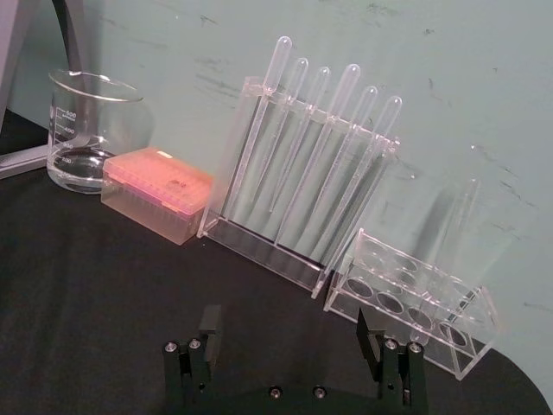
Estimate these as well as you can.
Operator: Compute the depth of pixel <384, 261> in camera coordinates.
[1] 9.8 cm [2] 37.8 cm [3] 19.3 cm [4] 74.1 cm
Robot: 2
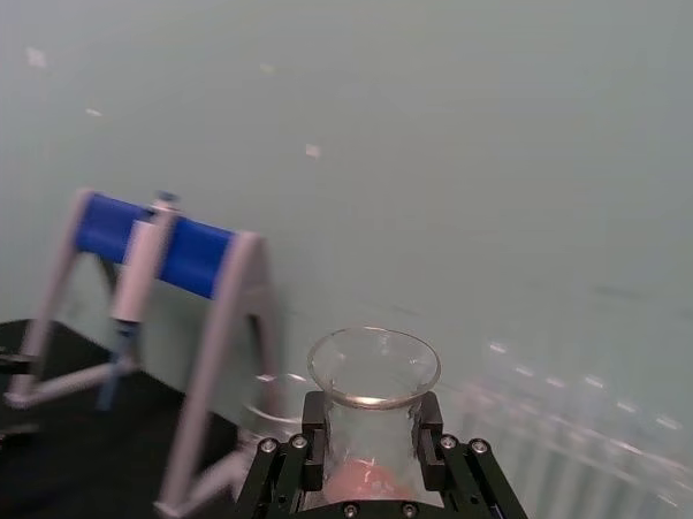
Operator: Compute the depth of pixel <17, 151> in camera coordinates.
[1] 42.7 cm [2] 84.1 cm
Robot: 2
